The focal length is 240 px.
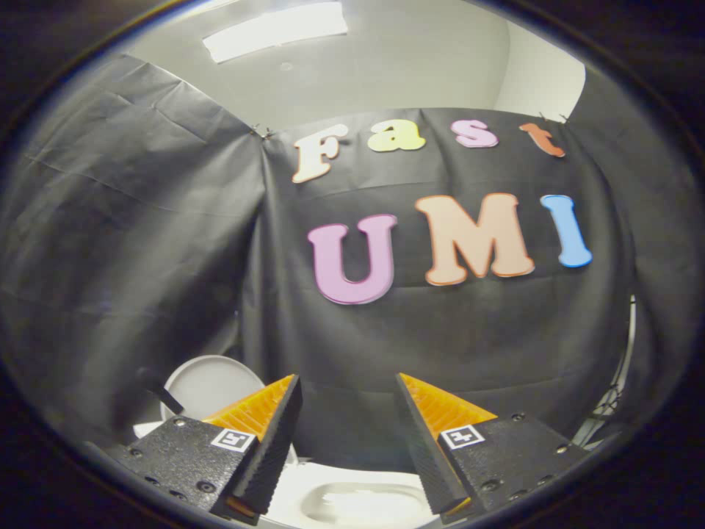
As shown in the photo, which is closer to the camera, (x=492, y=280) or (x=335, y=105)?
(x=492, y=280)

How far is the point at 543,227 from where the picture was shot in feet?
1.817

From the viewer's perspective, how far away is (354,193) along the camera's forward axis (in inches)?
31.02

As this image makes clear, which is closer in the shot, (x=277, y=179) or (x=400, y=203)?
(x=400, y=203)

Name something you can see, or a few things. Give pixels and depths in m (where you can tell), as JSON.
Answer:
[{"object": "black cloth wall", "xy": [464, 344], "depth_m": 0.512}, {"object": "toilet bowl", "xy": [360, 504]}, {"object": "toilet lid", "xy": [207, 386]}]

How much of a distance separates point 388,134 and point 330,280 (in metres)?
0.777

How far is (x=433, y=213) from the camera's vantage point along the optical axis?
0.671 metres

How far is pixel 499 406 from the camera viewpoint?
410 mm

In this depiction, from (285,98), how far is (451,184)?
4.212 ft

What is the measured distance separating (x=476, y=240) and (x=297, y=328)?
0.589 m

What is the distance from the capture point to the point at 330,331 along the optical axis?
24.41 inches

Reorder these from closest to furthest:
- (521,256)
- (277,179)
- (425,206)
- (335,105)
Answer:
1. (521,256)
2. (425,206)
3. (277,179)
4. (335,105)

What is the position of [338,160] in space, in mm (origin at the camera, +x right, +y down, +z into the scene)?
(-59, -494, 892)

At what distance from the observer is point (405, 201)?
0.717 meters

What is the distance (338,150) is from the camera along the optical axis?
92.3 centimetres

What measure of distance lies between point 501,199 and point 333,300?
646 mm

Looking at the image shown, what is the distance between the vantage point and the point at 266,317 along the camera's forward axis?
67.3 cm

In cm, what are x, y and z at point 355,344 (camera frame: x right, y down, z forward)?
(0.8, 24.0, 58.6)
